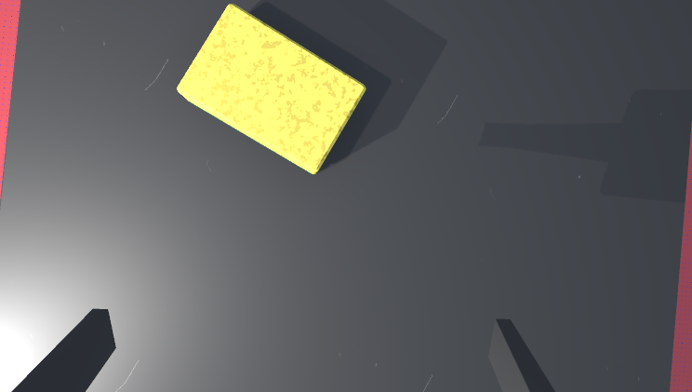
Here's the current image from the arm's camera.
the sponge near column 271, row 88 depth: 12.5 inches
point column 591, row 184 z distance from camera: 14.7 inches
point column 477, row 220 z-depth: 14.3 inches
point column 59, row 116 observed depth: 13.2 inches
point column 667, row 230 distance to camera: 14.9 inches
